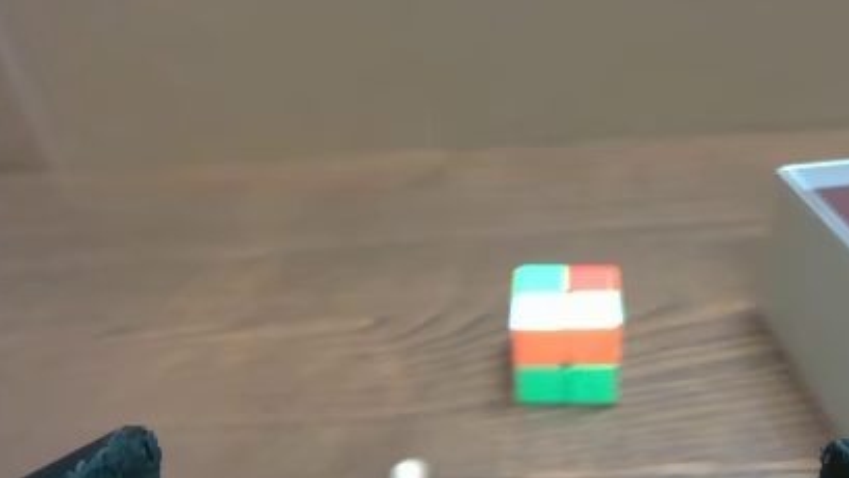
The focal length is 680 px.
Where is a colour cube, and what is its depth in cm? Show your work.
Pixel: (565, 306)
Edge pixels: (566, 264), (566, 404)
Apparent size = 404 - 264 = 140 px
Actual size ≈ 6.8 cm
Depth = focal length · actual size / apparent size = 680 · 6.8 / 140 = 33.0 cm
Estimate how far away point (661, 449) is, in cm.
30.3
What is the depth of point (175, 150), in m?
0.609
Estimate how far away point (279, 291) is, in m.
0.431
